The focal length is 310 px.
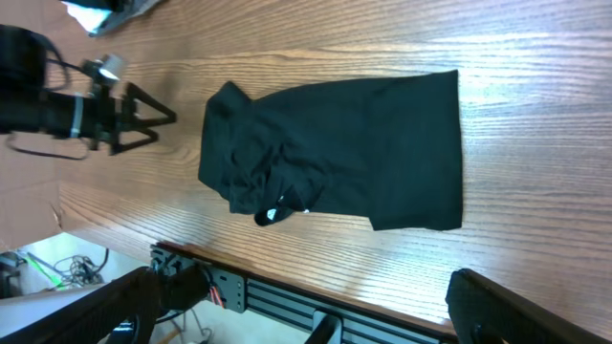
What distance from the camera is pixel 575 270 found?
1.085 feet

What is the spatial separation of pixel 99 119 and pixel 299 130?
270 mm

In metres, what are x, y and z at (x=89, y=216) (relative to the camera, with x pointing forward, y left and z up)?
(0.789, 0.549, -0.118)

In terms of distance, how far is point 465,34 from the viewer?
35.2 cm

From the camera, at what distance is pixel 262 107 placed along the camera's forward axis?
44.0cm

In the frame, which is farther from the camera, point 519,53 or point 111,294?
point 519,53

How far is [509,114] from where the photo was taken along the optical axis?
34.2 cm

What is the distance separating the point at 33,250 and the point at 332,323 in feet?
10.646

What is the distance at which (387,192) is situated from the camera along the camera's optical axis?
0.385m

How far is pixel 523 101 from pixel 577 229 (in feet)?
0.483

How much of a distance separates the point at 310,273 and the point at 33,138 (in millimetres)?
818

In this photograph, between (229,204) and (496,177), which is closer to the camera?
(496,177)

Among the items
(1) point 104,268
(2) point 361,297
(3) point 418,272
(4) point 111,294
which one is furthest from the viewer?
(1) point 104,268

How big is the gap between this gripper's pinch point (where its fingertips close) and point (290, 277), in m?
0.437

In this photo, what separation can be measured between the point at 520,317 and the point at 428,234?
14.02 inches

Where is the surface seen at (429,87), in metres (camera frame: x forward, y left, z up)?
(0.368, -0.151, 0.099)

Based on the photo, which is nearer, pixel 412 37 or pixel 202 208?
pixel 412 37

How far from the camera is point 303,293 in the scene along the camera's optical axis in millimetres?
484

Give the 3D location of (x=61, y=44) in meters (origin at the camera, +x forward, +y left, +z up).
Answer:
(0.743, 0.584, 0.306)

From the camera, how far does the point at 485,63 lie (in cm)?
34.7

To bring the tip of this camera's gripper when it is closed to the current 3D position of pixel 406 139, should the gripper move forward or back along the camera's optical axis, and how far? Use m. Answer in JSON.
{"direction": "forward", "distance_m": 0.284}

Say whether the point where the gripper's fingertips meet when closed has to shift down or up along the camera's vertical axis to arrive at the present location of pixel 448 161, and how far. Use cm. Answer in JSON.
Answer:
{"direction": "up", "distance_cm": 4.6}

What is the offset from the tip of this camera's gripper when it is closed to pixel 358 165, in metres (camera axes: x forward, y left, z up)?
(0.318, -0.073, 0.041)

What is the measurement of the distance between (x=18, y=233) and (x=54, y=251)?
2.124 meters

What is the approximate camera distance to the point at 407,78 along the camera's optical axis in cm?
38.4

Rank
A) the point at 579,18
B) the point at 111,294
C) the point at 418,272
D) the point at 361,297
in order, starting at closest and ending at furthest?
the point at 111,294 < the point at 579,18 < the point at 418,272 < the point at 361,297

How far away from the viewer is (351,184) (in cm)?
42.2
